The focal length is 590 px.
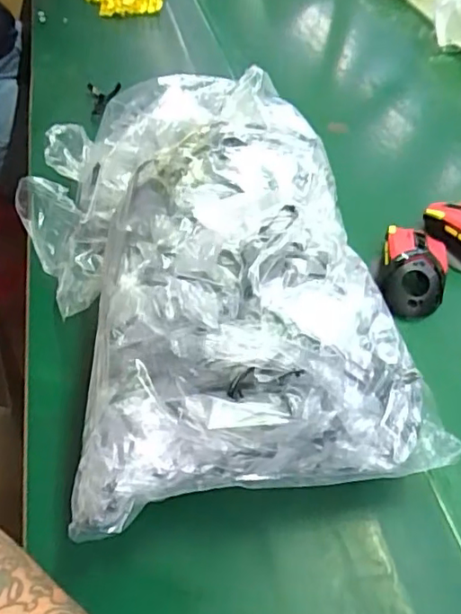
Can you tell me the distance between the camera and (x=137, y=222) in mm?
463

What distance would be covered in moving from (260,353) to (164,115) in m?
0.312

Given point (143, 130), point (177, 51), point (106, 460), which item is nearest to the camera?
point (106, 460)

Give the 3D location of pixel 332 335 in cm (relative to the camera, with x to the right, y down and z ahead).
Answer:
(6.7, 1.9, 39.0)

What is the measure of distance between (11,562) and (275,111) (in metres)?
0.379

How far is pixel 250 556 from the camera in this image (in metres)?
0.416

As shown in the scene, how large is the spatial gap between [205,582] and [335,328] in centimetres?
19.4

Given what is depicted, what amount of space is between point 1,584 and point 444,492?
323 millimetres

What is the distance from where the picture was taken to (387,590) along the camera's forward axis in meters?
0.393

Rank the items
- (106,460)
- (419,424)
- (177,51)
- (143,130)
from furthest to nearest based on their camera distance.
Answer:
(177,51)
(143,130)
(419,424)
(106,460)

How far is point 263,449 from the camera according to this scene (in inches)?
15.07

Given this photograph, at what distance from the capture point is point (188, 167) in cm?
45.6

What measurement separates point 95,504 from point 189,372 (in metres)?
0.103

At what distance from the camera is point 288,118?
1.559 ft

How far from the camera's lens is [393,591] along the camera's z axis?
1.289ft

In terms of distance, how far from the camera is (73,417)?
467mm

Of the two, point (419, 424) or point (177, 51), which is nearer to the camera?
point (419, 424)

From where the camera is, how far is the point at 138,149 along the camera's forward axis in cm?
57.9

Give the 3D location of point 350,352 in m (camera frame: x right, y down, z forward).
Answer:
(0.080, 0.030, 0.396)

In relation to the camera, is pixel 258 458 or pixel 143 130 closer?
pixel 258 458

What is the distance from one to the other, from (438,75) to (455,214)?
499mm

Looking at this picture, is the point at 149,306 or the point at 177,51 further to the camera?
the point at 177,51

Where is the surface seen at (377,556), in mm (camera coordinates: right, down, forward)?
(101, 172, 406)
